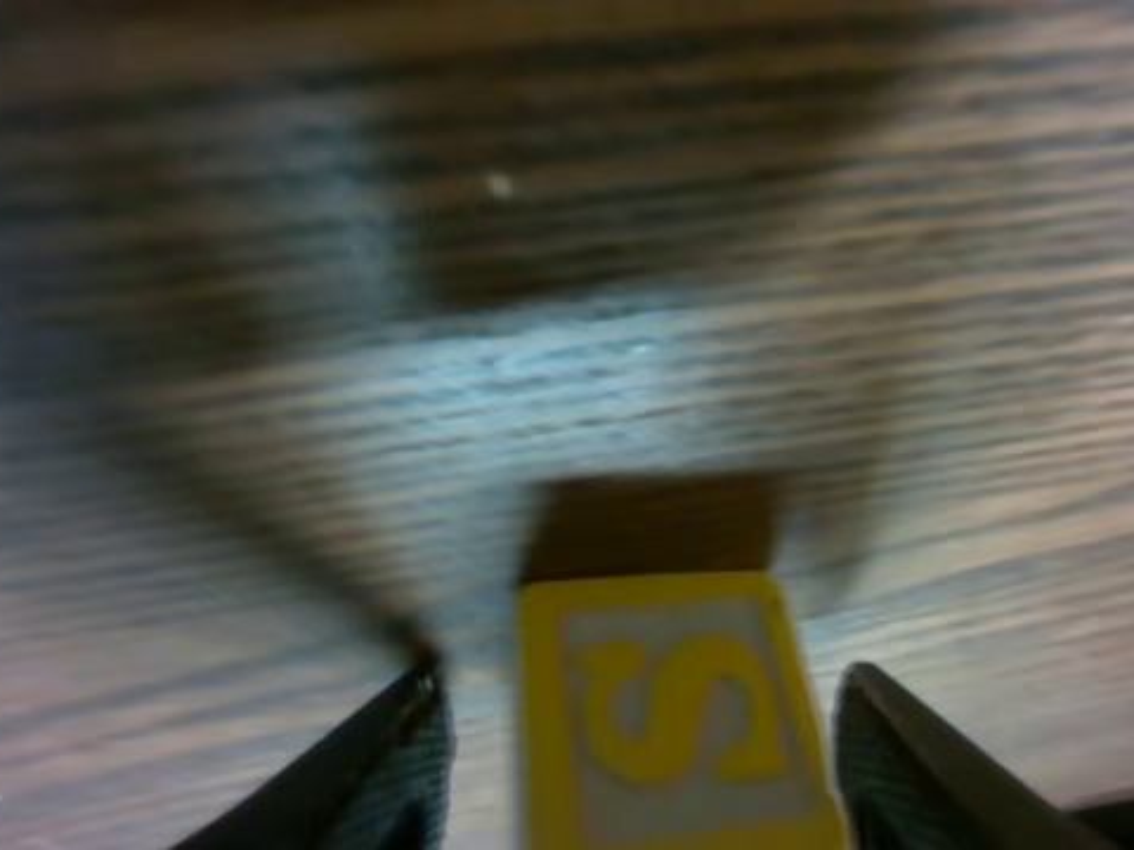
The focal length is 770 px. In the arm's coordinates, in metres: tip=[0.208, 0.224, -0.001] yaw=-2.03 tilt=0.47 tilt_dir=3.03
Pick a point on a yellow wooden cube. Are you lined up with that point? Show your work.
Yellow wooden cube: at (674, 754)
Going straight down, the gripper lands at: (627, 651)
Offset right in the image: about 0.002 m
Offset up in the image: about 0.017 m (measured parallel to the ground, though from here the point appears below the landing spot)
Image right, in the arm's axes = (cos(yaw), sin(yaw)) = (cos(-2.03), sin(-2.03)) = (-0.443, -0.896)
Image up, in the arm's axes = (-sin(yaw), cos(yaw)) = (0.896, -0.443)
Move = offset right * image right + offset up * image up = 0.002 * (-0.443, -0.896) + 0.017 * (0.896, -0.443) = (0.014, -0.009) m
Goal = tip + move = (0.208, 0.224) + (0.014, -0.009) = (0.222, 0.215) m
Length of the move = sqrt(0.014^2 + (-0.009)^2) = 0.017 m
Lined up (within 0.02 m)? 0.017 < 0.02, so yes
